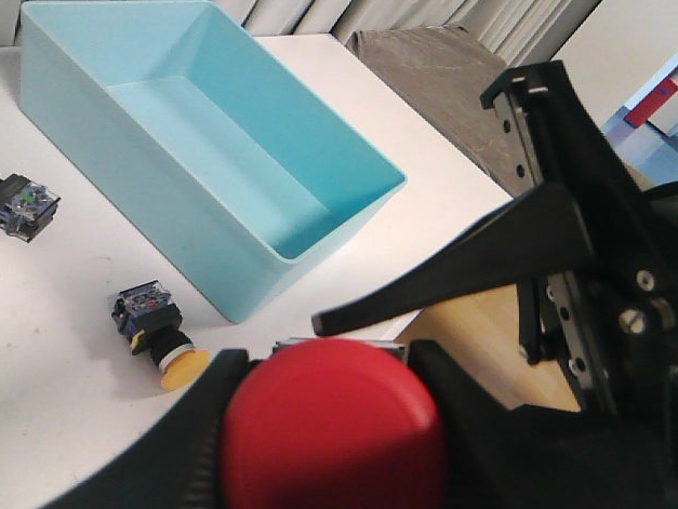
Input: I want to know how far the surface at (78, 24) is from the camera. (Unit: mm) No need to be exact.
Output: 477 millimeters.
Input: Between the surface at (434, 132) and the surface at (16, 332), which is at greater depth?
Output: The surface at (434, 132).
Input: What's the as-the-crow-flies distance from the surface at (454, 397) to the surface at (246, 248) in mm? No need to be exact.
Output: 326 millimeters.
